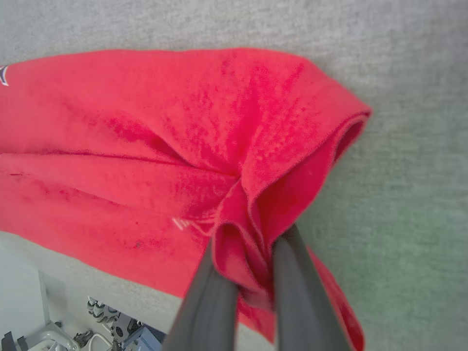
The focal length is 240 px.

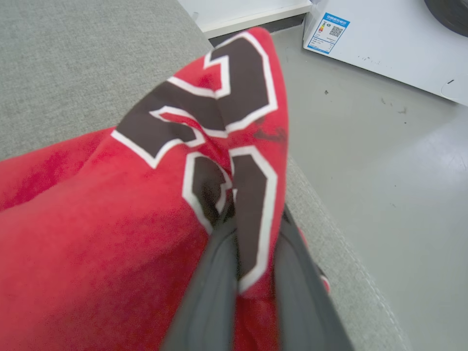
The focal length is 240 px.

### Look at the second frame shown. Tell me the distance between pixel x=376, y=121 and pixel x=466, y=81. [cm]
Just about 35.5 cm.

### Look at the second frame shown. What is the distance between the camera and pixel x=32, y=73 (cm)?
The depth is 15.0 cm.

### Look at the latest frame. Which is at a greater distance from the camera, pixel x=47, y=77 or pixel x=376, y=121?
The more distant is pixel x=376, y=121.

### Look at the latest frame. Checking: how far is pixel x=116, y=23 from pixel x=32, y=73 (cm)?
~7.3 cm

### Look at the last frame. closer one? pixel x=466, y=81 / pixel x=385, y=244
pixel x=385, y=244

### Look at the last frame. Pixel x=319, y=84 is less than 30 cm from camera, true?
No

